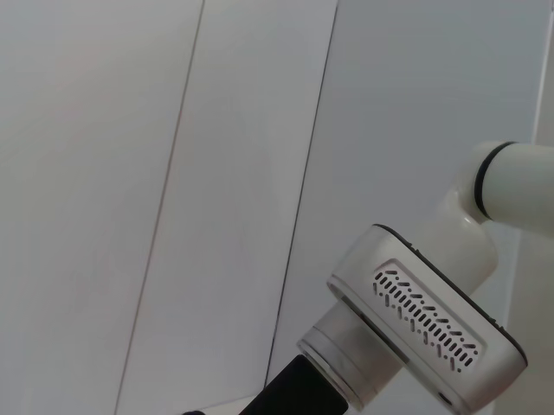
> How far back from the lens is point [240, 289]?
85.4 centimeters
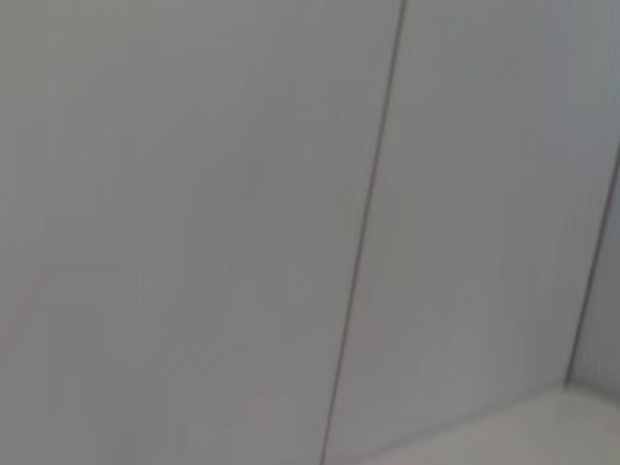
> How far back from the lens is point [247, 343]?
44.9 centimeters
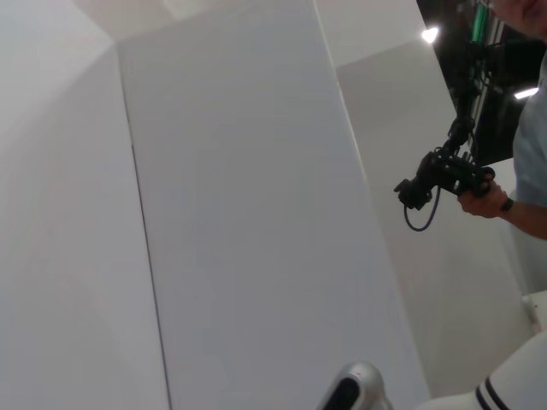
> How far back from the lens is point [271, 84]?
89.5 centimeters
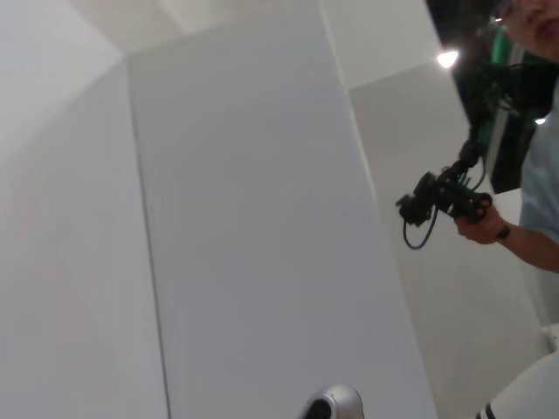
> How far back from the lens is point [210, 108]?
92.8 centimeters
